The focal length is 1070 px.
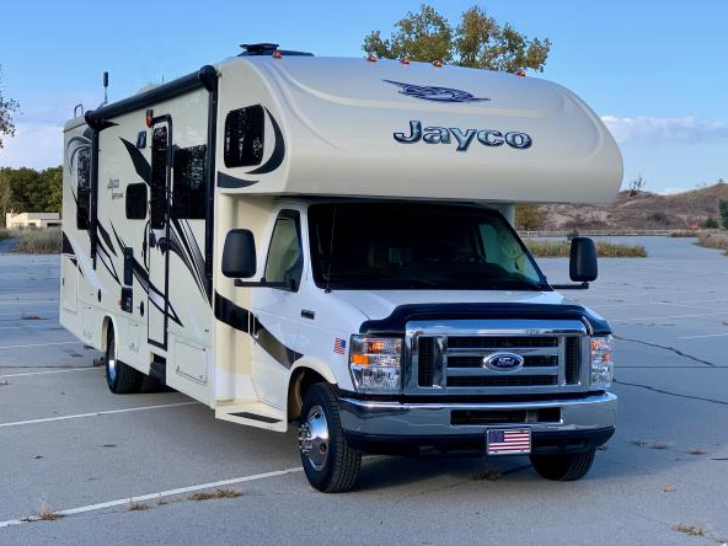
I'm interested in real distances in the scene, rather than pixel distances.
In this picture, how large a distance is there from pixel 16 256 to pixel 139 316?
118ft

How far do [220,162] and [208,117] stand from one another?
480 millimetres

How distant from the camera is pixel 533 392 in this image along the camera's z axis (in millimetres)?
7143

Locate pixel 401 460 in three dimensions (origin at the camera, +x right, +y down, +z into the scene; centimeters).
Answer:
(30, 148, 846)

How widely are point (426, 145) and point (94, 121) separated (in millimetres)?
5539

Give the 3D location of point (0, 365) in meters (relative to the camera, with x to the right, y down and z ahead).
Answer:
(-4.59, 1.17, 13.54)

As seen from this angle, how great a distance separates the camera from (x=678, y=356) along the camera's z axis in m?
15.0

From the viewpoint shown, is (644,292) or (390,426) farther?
(644,292)

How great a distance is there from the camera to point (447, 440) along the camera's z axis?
6902 mm

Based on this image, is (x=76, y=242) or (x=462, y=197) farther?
(x=76, y=242)

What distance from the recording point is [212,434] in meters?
9.45

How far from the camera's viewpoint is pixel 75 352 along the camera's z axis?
48.8ft

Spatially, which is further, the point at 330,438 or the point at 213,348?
the point at 213,348

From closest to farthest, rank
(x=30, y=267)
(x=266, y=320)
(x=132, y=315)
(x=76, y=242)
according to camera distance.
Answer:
1. (x=266, y=320)
2. (x=132, y=315)
3. (x=76, y=242)
4. (x=30, y=267)

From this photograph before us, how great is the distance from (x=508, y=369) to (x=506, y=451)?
0.54 metres

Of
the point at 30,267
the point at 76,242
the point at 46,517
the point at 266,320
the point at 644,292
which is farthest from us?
the point at 30,267

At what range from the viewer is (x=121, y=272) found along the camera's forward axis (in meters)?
11.2

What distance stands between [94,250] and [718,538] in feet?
26.3

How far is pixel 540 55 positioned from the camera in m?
35.0

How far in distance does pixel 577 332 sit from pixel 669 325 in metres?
12.6

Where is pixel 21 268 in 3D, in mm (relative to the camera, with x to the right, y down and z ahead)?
(-11313, -142, 35451)

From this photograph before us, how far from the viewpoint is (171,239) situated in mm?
9697

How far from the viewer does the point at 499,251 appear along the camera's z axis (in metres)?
8.64
